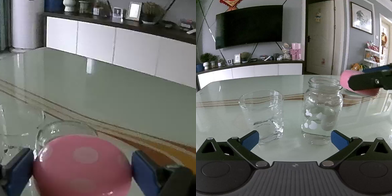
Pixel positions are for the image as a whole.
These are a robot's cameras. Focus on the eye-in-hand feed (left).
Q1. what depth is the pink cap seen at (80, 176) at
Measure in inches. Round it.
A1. About 4 in.

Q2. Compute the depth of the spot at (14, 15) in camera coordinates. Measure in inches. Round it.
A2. That's 89 in.

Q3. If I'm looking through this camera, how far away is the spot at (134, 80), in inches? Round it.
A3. The camera is 24 in from the spot at (134, 80).

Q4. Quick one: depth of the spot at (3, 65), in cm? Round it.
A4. Roughly 67 cm.

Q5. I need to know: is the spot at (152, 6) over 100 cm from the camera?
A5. Yes

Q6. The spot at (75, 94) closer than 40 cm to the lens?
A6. No

